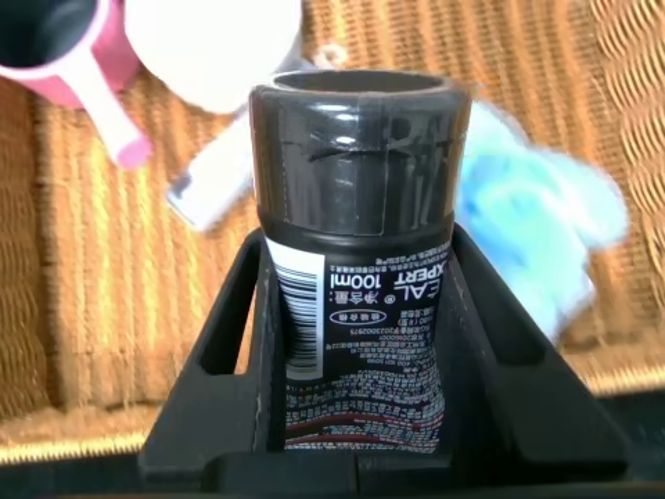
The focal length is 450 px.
Between pixel (288, 43) and the pink cup at (46, 47), the distance is 6.5 inches.
Of the pink cup at (46, 47) and the tube at (358, 277), the one sitting further away is the pink cup.
The camera is separated from the basket floor at (86, 307) by 11.2 inches.
